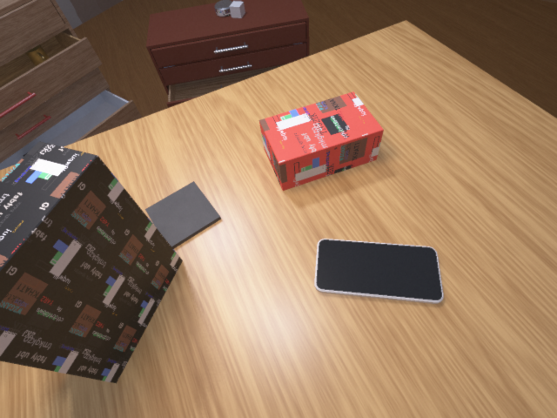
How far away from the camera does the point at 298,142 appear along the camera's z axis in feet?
1.509

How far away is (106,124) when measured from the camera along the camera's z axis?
1405 mm

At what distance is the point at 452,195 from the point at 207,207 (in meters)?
0.358

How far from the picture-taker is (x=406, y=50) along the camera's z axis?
0.667m

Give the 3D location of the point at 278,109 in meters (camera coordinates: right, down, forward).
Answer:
(0.001, -0.186, 0.602)

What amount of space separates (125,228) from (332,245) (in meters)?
0.250

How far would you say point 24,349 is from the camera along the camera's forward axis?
246mm

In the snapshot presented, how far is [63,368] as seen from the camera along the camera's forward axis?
0.944 feet

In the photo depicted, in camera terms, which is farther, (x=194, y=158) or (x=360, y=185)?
(x=194, y=158)

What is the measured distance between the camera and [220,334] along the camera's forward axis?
0.386 metres

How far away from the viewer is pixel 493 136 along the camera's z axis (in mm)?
519

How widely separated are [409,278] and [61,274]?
365 mm

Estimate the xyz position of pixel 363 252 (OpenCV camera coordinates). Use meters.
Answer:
(0.111, 0.056, 0.420)

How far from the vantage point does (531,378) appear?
1.098 ft

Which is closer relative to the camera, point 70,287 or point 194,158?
point 70,287

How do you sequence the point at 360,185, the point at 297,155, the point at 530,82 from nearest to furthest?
the point at 297,155 → the point at 360,185 → the point at 530,82

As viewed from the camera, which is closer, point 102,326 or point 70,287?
point 70,287

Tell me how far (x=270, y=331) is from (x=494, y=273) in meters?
0.285

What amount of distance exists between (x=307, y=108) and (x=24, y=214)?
1.259 feet

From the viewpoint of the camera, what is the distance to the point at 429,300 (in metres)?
0.379

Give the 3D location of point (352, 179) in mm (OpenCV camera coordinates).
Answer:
(115, -45, 496)

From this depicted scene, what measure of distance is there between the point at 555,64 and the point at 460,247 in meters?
2.003

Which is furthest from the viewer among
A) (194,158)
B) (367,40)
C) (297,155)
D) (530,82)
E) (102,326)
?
(530,82)
